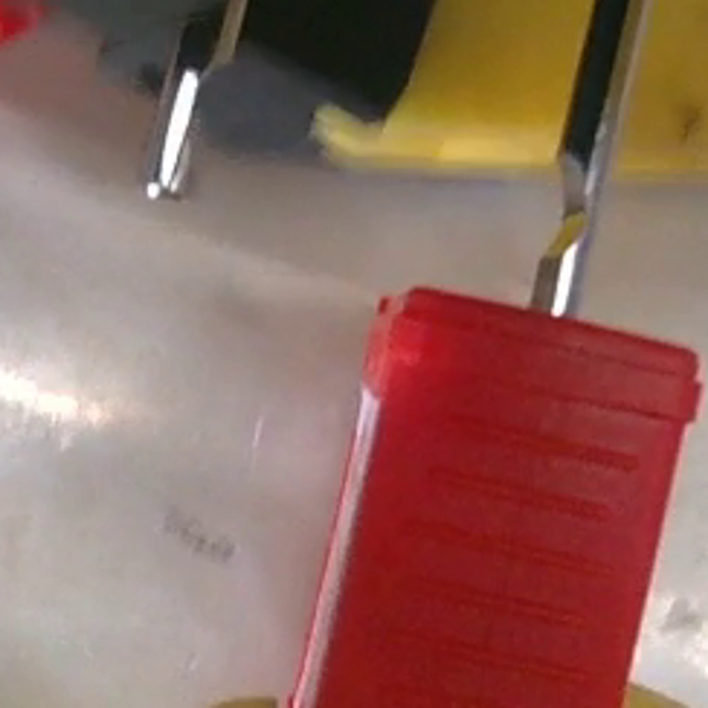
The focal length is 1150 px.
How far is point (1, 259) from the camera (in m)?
0.11
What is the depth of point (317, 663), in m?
0.08
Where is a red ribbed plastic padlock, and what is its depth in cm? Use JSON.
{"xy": [515, 462], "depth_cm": 7.6}
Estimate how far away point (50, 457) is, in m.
0.11
